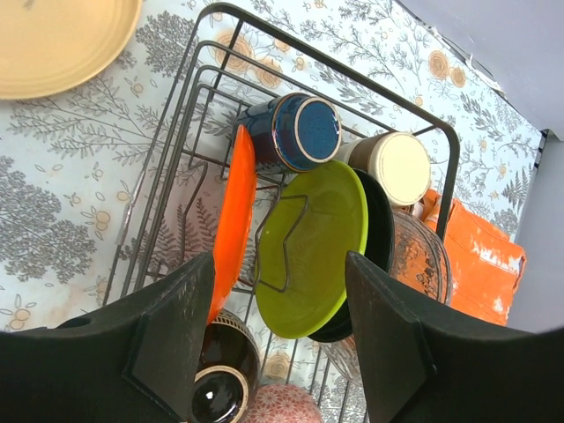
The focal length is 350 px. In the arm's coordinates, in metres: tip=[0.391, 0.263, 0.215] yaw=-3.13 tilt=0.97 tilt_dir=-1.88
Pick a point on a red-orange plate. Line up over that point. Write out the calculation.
Red-orange plate: pixel (235, 216)
Spot straight below the gripper: (235, 249)
Gap right in the image ≈ -0.001 m
Gap up in the image ≈ 0.020 m
Image right, in the arm's axes = (cos(yaw), sin(yaw)) = (cos(-3.13), sin(-3.13)) = (-1.000, -0.012)
Image up, in the arm's axes = (-sin(yaw), cos(yaw)) = (0.012, -1.000)
Move = gap right × image right + gap up × image up = -0.001 × (-1.000, -0.012) + 0.020 × (0.012, -1.000) = (0.001, -0.020) m
New position = tip + move = (0.391, 0.263) + (0.001, -0.020) = (0.392, 0.243) m
Distance to move = √(0.001² + (-0.020)²) = 0.02002 m
Lined up to begin with (within 0.02 m)? 0.02002 ≥ 0.02, so no
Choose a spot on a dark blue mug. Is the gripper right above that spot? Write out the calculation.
Dark blue mug: pixel (294, 128)
Spot straight below the gripper: (235, 249)
Gap right in the image ≈ 0.052 m
Gap up in the image ≈ 0.085 m
Image right, in the arm's axes = (cos(yaw), sin(yaw)) = (cos(-3.13), sin(-3.13)) = (-1.000, -0.012)
Image up, in the arm's axes = (-sin(yaw), cos(yaw)) = (0.012, -1.000)
Move = gap right × image right + gap up × image up = 0.052 × (-1.000, -0.012) + 0.085 × (0.012, -1.000) = (-0.051, -0.086) m
New position = tip + move = (0.391, 0.263) + (-0.051, -0.086) = (0.340, 0.177) m
Distance to move = √((-0.051)² + (-0.086)²) = 0.100 m
Lined up (within 0.02 m)? 0.100 ≥ 0.02, so no
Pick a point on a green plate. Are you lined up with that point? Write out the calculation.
Green plate: pixel (331, 229)
Spot straight below the gripper: (235, 249)
Gap right in the image ≈ 0.079 m
Gap up in the image ≈ 0.012 m
Image right, in the arm's axes = (cos(yaw), sin(yaw)) = (cos(-3.13), sin(-3.13)) = (-1.000, -0.012)
Image up, in the arm's axes = (-sin(yaw), cos(yaw)) = (0.012, -1.000)
Move = gap right × image right + gap up × image up = 0.079 × (-1.000, -0.012) + 0.012 × (0.012, -1.000) = (-0.079, -0.013) m
New position = tip + move = (0.391, 0.263) + (-0.079, -0.013) = (0.312, 0.250) m
Distance to move = √((-0.079)² + (-0.013)²) = 0.080 m
Lined up (within 0.02 m)? 0.080 ≥ 0.02, so no
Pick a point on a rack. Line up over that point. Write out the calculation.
Rack: pixel (198, 92)
Spot straight below the gripper: (235, 249)
Gap right in the image ≈ -0.003 m
Gap up in the image ≈ 0.130 m
Image right, in the arm's axes = (cos(yaw), sin(yaw)) = (cos(-3.13), sin(-3.13)) = (-1.000, -0.012)
Image up, in the arm's axes = (-sin(yaw), cos(yaw)) = (0.012, -1.000)
Move = gap right × image right + gap up × image up = -0.003 × (-1.000, -0.012) + 0.130 × (0.012, -1.000) = (0.005, -0.130) m
New position = tip + move = (0.391, 0.263) + (0.005, -0.130) = (0.396, 0.133) m
Distance to move = √(0.005² + (-0.130)²) = 0.130 m
Lined up to begin with (within 0.02 m)? 0.130 ≥ 0.02, so no
